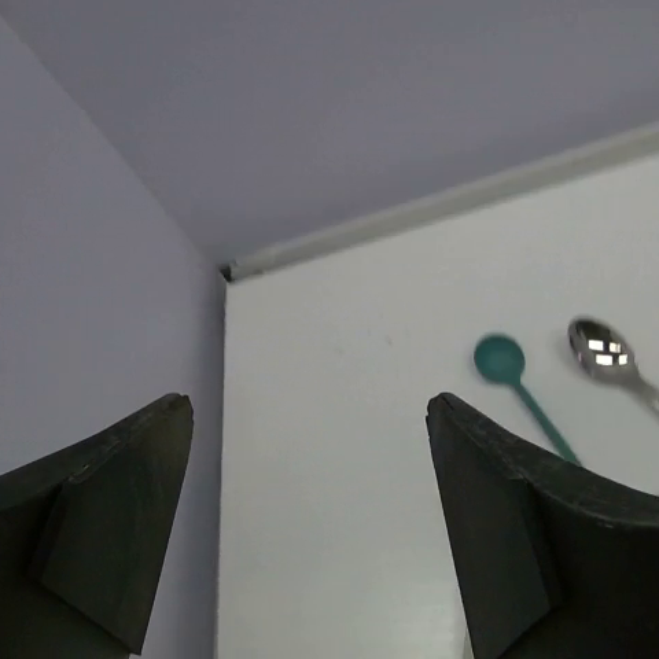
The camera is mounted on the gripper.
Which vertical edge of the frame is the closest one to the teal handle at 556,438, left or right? Right.
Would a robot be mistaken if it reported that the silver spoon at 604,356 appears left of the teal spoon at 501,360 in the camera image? Yes.
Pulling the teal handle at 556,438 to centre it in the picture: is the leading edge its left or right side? Left.
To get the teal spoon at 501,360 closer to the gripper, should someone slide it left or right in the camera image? Left.
